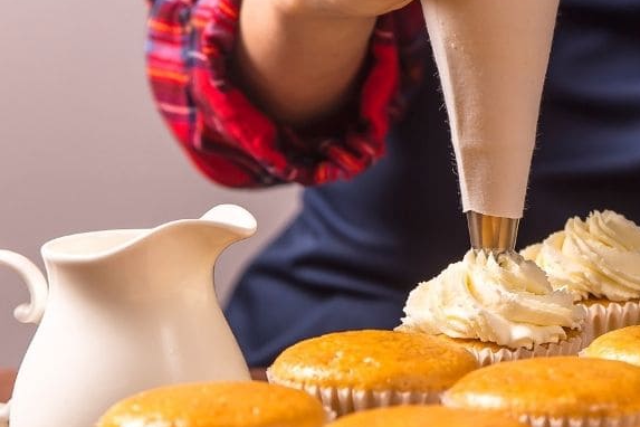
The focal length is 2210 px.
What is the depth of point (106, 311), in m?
0.704
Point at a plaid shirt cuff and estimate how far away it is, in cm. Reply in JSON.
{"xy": [228, 106], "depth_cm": 98.4}
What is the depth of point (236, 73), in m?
1.009
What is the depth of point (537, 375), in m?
0.688
